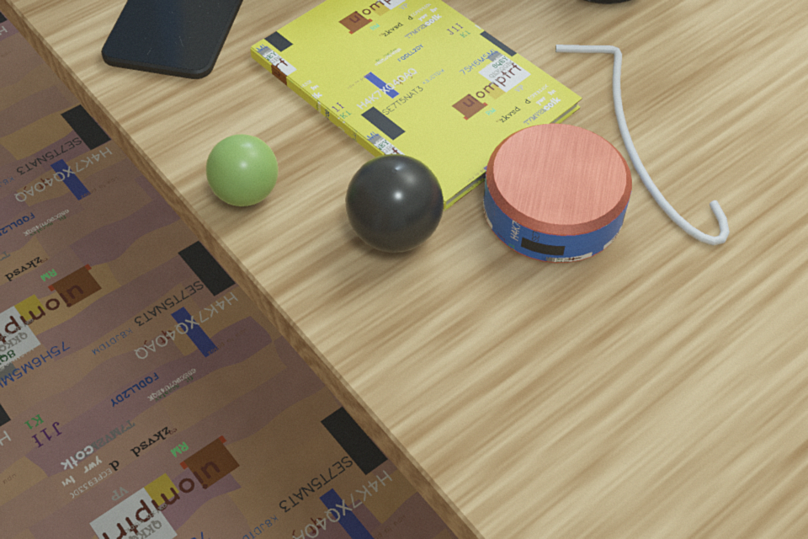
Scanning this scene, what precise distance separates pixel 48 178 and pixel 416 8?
1.028 metres

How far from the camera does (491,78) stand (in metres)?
0.724

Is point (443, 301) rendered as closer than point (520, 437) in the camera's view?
No

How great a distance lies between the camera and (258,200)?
25.82 inches

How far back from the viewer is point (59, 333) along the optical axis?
1.483m

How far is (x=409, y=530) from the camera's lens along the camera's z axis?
1324 millimetres

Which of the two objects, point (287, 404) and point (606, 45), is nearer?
point (606, 45)

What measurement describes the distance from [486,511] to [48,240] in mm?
1165

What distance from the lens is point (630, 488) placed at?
0.566 metres

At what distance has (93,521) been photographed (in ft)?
4.357

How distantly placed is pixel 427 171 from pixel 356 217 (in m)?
0.048

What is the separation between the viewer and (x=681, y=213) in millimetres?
671

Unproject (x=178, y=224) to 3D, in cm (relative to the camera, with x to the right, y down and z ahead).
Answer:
(-32.4, -6.5, 159.2)

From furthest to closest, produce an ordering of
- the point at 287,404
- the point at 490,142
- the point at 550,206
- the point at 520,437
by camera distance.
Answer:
the point at 287,404 > the point at 490,142 > the point at 550,206 > the point at 520,437

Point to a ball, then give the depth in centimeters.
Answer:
(394, 203), 60.9 centimeters

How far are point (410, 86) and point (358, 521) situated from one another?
744 millimetres

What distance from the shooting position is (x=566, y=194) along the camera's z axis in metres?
0.633

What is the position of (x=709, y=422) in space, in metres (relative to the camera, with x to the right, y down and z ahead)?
(0.162, 0.081, 0.588)
